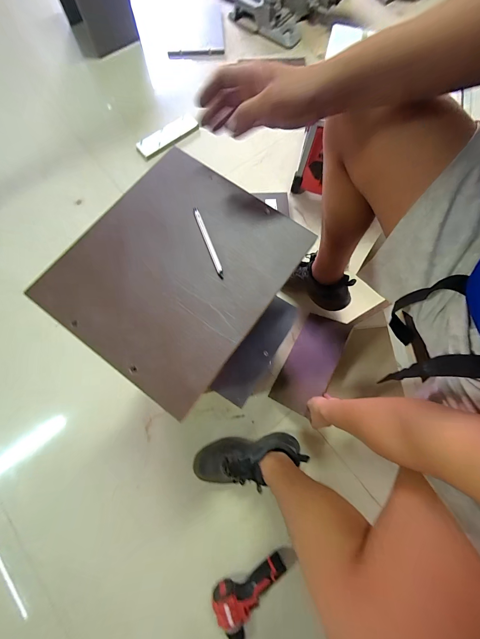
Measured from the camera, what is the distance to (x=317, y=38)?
4.153 feet

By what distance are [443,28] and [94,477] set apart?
3.506ft

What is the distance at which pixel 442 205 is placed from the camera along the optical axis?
1.244 feet

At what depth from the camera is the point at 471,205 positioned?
0.370m

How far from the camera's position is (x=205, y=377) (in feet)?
1.017

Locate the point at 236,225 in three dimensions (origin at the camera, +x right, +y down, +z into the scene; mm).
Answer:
(-5, -132, 367)

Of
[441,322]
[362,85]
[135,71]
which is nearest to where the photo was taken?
[362,85]

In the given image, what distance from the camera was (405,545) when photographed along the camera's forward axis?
0.982 ft

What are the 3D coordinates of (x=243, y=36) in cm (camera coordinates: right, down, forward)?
(1.6, -133.9, 123.6)

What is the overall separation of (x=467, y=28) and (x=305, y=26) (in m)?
1.497

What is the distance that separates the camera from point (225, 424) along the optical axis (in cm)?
77.6

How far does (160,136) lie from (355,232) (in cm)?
90.8

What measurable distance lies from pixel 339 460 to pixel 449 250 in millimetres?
617

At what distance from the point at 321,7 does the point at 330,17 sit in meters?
0.106

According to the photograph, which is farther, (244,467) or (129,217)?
(244,467)

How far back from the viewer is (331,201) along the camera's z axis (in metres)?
0.510

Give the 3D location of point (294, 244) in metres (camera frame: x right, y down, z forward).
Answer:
(0.075, -0.103, 0.359)

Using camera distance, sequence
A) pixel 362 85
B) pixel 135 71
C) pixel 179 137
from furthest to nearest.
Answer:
pixel 135 71 → pixel 179 137 → pixel 362 85

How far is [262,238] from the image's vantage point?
36.2 centimetres

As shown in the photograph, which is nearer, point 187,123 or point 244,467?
point 244,467

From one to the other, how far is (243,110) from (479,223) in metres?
0.365

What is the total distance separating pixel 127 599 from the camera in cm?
64.5

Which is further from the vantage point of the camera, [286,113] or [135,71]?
[135,71]
